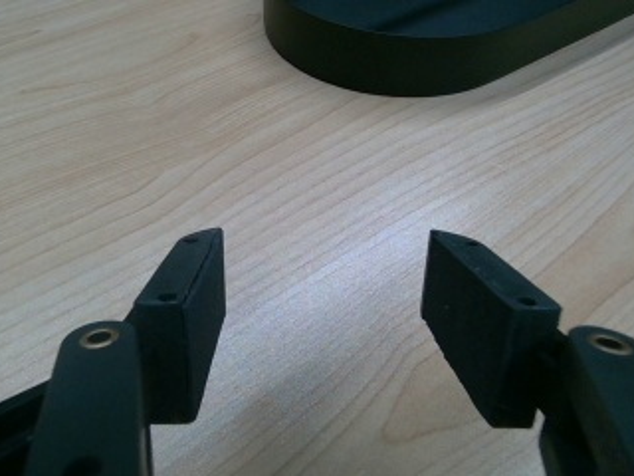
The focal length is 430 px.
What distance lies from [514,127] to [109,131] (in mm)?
183

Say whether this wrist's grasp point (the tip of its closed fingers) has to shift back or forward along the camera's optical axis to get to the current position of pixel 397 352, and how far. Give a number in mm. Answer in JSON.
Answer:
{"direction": "forward", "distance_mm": 21}

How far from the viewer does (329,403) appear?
0.125 m

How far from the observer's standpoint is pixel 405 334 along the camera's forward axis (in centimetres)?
13.9

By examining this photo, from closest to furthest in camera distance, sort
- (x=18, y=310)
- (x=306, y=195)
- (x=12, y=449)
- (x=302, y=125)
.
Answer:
(x=12, y=449)
(x=18, y=310)
(x=306, y=195)
(x=302, y=125)

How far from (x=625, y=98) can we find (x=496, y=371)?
8.01 inches

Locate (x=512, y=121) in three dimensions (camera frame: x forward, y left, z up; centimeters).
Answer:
(20.3, -8.9, 5.3)

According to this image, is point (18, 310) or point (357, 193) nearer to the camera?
point (18, 310)

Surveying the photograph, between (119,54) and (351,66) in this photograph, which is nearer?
(351,66)

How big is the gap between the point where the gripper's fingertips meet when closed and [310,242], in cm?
4.5

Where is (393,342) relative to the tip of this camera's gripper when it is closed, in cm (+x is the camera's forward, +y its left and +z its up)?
(2.3, -2.3, -2.5)

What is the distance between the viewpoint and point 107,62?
220 millimetres

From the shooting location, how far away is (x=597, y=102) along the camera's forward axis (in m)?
0.215

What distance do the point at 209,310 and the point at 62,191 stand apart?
0.387 feet

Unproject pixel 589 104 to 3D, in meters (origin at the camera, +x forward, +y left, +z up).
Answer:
(0.213, -0.128, 0.063)

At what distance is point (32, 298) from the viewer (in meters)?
0.138

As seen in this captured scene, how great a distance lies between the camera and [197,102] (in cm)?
20.3

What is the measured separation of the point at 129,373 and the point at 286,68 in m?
0.194

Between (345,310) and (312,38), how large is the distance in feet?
0.439

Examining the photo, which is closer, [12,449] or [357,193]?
[12,449]

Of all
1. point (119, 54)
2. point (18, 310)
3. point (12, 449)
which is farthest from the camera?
point (119, 54)

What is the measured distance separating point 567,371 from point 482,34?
17.4cm

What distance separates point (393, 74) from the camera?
202 mm

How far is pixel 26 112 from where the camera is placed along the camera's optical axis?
194 millimetres

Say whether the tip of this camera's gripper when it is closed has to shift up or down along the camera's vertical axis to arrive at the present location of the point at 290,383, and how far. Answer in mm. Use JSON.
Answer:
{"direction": "down", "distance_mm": 36}

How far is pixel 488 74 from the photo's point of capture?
0.215 m

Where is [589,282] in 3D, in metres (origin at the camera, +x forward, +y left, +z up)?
(0.154, -0.093, -0.015)
